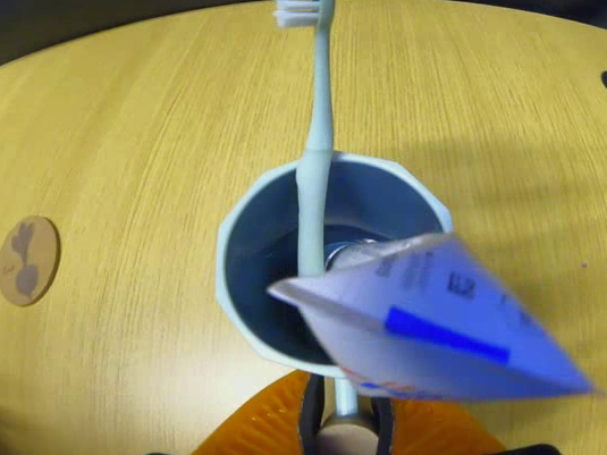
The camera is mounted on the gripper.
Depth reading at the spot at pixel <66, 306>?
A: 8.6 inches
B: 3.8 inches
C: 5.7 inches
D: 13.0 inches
A

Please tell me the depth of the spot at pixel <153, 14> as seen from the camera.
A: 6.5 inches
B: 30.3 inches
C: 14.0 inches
C

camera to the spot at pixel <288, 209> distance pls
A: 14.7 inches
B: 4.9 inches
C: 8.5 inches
B

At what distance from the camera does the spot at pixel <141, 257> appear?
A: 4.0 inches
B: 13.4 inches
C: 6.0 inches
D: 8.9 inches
D

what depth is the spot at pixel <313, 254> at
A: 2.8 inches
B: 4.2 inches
B

